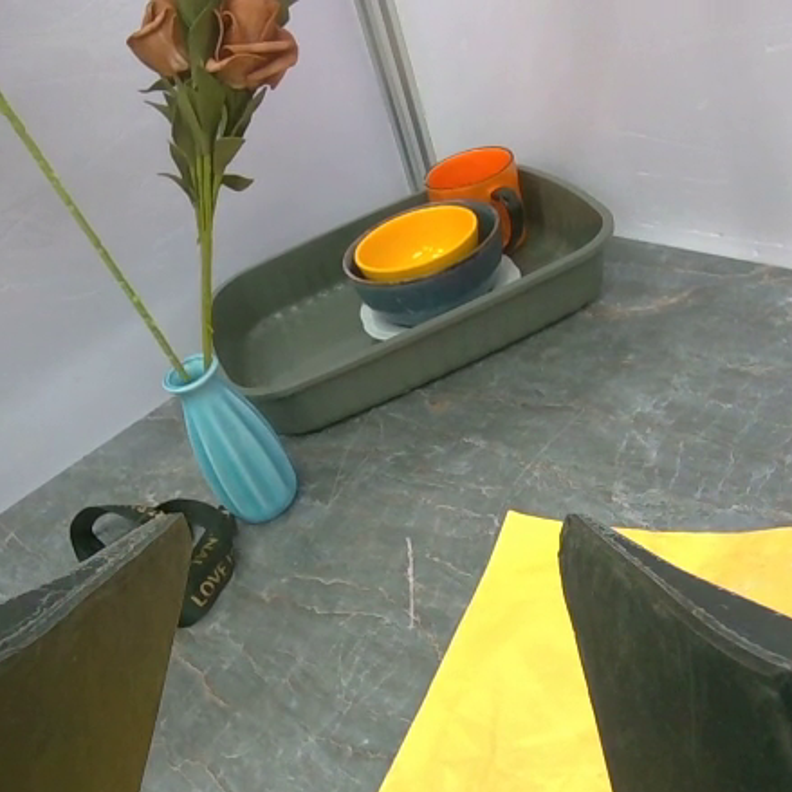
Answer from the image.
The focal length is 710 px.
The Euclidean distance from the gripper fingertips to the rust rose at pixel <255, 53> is 28.4 cm.
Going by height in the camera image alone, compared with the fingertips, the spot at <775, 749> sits lower.
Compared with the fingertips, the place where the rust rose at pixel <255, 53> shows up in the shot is higher.
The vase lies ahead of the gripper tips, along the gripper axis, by 21.8 cm.
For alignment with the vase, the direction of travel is left.
